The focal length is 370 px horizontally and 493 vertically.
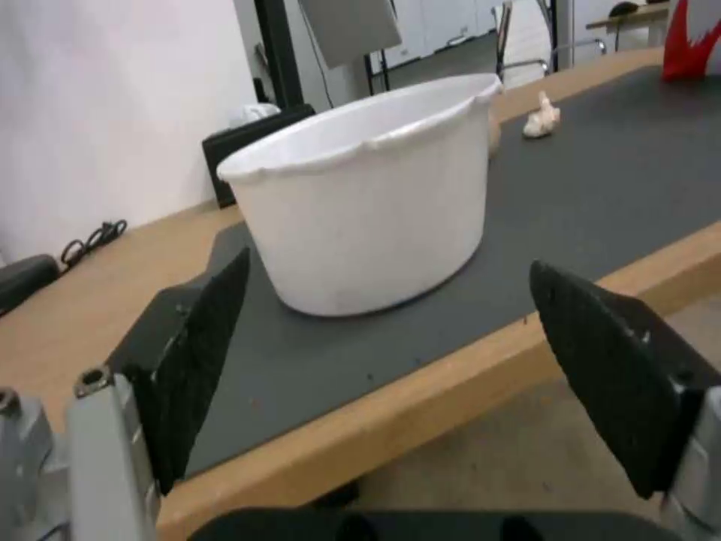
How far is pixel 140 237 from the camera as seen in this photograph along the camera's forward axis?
667mm

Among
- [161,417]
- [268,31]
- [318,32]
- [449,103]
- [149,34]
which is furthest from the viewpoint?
[318,32]

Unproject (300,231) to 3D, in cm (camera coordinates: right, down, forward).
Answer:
(-3.9, -1.9, 23.6)

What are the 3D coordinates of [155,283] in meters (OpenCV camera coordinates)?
(-0.253, 0.012, 0.445)

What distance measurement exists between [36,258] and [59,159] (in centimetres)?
17.2

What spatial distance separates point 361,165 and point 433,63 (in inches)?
126.14

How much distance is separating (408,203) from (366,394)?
0.293 ft

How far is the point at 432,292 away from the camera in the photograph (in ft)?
0.86

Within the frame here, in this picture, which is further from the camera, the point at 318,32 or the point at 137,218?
the point at 318,32

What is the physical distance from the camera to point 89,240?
66.9cm

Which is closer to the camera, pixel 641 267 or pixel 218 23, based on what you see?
pixel 641 267

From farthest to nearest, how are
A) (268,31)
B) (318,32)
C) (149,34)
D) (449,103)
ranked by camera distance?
(318,32), (268,31), (149,34), (449,103)

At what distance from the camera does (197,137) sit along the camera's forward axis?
741 mm

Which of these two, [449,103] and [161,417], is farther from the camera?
[449,103]

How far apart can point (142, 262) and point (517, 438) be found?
1.05 meters

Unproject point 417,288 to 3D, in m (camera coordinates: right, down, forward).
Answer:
(0.040, 0.009, 0.254)

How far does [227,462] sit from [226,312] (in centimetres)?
11.2

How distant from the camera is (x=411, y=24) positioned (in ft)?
9.10

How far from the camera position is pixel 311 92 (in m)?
2.85

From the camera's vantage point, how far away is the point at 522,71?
2264mm

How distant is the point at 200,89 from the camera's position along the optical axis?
72.1 cm

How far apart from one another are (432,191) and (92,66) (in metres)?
0.74

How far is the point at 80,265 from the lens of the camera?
0.62 m
